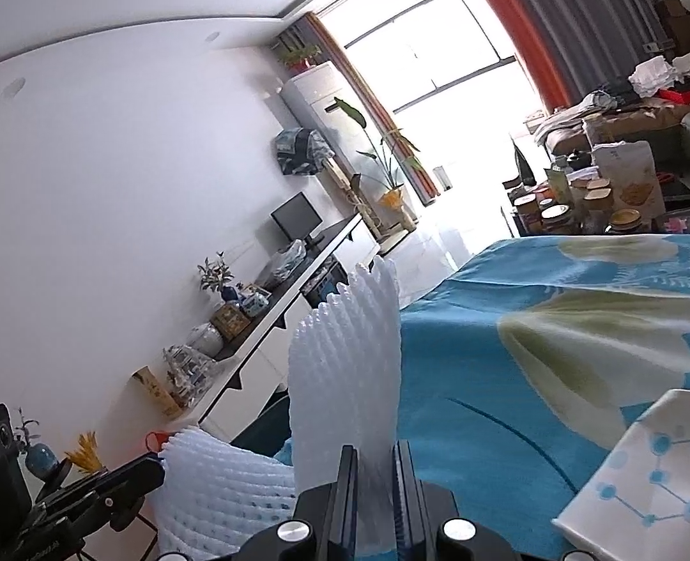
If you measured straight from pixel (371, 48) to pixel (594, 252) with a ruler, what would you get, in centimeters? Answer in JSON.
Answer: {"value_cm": 417}
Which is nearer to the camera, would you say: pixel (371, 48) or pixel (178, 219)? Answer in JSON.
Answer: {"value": "pixel (178, 219)"}
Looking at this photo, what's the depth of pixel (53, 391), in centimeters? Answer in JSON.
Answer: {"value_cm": 145}
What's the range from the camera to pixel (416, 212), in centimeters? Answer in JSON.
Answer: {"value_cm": 364}
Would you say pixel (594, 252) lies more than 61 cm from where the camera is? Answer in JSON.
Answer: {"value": false}
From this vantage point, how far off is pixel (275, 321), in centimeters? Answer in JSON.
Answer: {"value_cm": 211}
